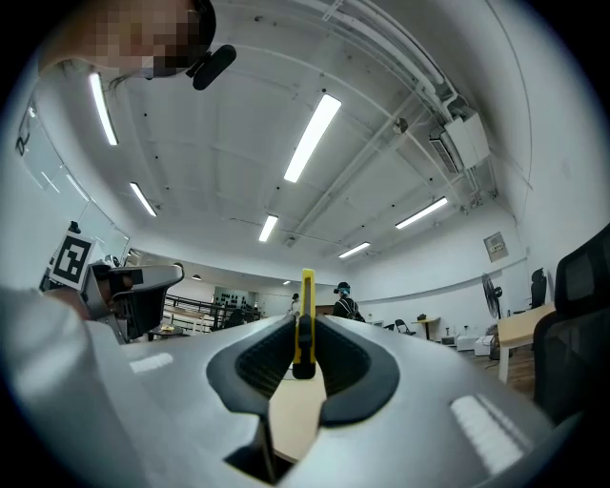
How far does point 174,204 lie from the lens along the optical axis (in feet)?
11.535

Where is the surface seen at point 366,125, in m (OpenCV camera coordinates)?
(0.963, -1.859, 1.789)

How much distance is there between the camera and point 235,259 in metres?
4.311

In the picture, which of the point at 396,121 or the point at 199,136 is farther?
the point at 199,136

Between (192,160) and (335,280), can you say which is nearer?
(192,160)

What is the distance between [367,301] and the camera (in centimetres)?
512.1

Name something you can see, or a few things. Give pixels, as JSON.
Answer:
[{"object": "knife", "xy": [307, 324]}]

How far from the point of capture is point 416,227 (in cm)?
356.8

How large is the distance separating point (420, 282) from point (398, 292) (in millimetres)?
800

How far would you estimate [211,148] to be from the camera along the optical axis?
7.252ft

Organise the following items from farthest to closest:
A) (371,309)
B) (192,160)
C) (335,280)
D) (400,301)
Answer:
(335,280) → (371,309) → (400,301) → (192,160)

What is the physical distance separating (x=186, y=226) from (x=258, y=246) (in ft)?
8.311

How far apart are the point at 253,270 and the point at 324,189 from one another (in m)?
3.271

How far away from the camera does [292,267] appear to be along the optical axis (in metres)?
5.119

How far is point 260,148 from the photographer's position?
2304 millimetres

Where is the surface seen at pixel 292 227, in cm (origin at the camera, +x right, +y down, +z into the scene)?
(-41.8, -50.3, 450.8)

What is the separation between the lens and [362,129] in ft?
6.077

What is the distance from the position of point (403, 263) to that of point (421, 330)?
6.867 feet
